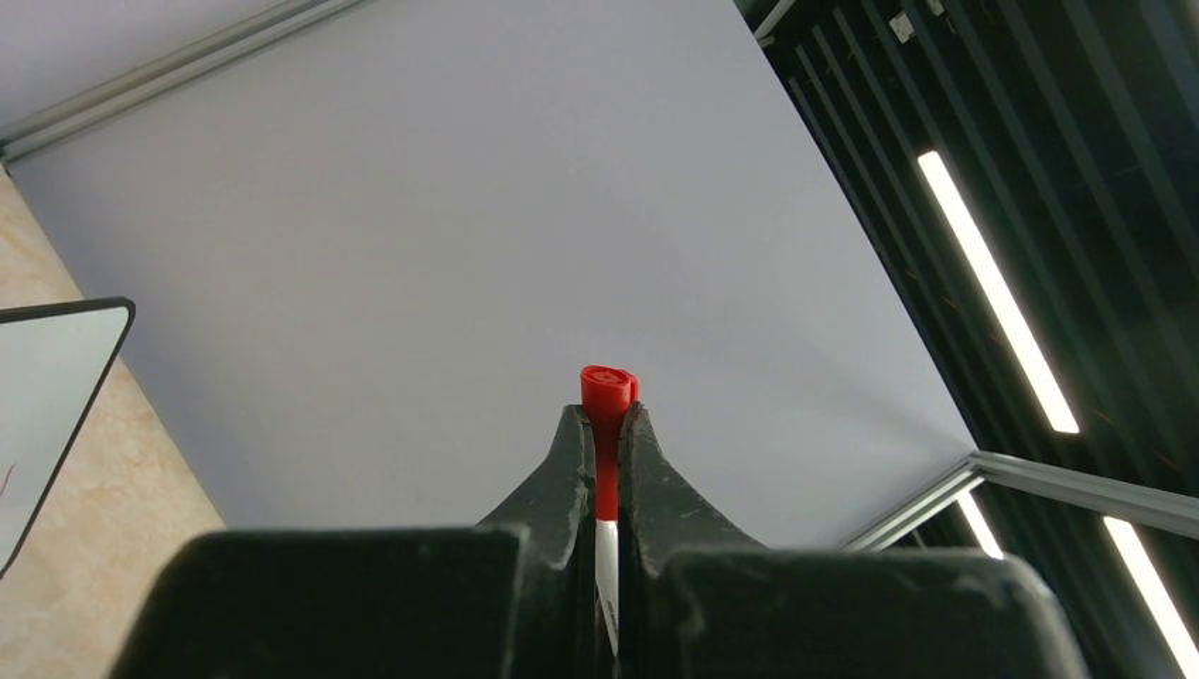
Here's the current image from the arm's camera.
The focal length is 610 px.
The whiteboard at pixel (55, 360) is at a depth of 33.8 cm.
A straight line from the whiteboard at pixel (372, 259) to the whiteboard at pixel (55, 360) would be 48.7 cm long.
